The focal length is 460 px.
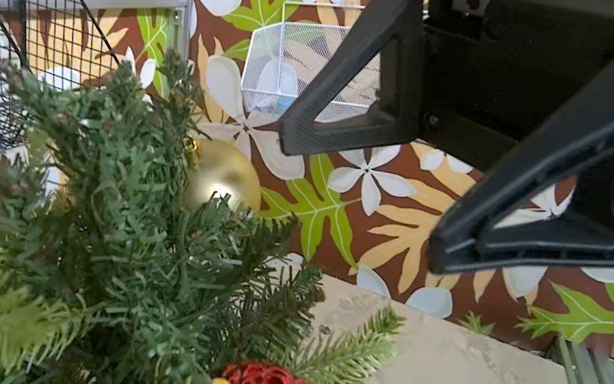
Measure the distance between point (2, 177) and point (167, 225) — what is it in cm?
6.2

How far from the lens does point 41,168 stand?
0.161 metres

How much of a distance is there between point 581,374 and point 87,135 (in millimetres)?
799

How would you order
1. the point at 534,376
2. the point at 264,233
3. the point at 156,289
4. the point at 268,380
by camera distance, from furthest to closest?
the point at 534,376 > the point at 264,233 > the point at 156,289 > the point at 268,380

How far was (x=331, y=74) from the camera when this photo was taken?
0.571 ft

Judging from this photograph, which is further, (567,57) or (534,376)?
(534,376)

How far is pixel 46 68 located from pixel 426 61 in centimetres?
53.0

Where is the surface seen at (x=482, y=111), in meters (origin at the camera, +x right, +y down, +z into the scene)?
(0.069, -0.031, 0.200)

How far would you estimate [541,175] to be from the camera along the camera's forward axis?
12.8cm

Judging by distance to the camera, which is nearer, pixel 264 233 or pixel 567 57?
pixel 567 57

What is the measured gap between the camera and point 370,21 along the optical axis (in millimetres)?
184

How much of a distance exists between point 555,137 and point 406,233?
2.320 feet

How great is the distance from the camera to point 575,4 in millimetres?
155

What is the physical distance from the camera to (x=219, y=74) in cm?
83.9

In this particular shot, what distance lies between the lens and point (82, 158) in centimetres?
14.2

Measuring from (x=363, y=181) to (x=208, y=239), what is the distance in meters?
0.647

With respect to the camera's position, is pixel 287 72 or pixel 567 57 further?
pixel 287 72

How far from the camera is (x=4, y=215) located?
0.156m

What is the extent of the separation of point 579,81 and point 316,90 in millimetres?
83

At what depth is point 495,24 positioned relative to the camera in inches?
6.93

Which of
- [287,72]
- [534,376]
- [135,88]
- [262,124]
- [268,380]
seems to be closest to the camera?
[268,380]

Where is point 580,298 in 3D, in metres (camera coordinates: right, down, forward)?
(0.405, 0.151, 0.775)

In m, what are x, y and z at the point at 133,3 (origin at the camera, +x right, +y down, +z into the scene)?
(-0.263, -0.265, 0.657)
